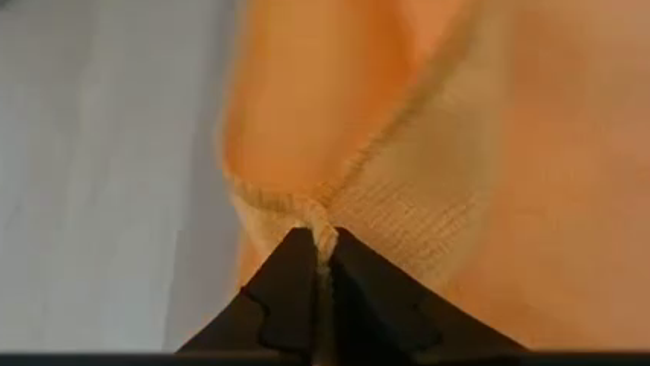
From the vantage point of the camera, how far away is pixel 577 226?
14.5 cm

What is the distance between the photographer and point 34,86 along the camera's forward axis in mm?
176

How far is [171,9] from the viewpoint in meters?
0.17

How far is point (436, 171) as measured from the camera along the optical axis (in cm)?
13.0

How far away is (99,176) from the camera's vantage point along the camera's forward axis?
0.17m

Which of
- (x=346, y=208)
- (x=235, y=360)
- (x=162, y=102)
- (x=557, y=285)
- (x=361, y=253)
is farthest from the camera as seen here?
(x=162, y=102)

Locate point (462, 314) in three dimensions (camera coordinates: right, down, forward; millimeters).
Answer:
(19, 18, 70)

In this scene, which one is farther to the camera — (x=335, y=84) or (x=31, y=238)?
(x=31, y=238)

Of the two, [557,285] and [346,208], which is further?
[557,285]

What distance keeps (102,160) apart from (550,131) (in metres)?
0.15

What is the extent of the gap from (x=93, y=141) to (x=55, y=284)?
0.05 meters

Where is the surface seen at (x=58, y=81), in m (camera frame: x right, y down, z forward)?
(-0.100, -0.038, 0.175)

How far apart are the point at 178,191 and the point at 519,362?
0.467ft

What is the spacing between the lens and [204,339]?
0.199 ft

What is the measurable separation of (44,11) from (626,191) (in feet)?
0.67

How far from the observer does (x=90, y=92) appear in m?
0.17

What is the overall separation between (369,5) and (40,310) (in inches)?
6.18

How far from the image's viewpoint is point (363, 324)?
7.7cm

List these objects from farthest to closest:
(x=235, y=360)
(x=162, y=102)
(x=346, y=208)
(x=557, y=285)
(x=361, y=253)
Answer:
(x=162, y=102) → (x=557, y=285) → (x=346, y=208) → (x=361, y=253) → (x=235, y=360)

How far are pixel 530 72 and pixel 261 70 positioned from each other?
8.1 cm

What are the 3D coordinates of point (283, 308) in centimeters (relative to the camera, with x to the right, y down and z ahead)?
(-0.6, 1.8, 6.9)

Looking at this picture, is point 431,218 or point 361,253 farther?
point 431,218

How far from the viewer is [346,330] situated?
0.09 metres
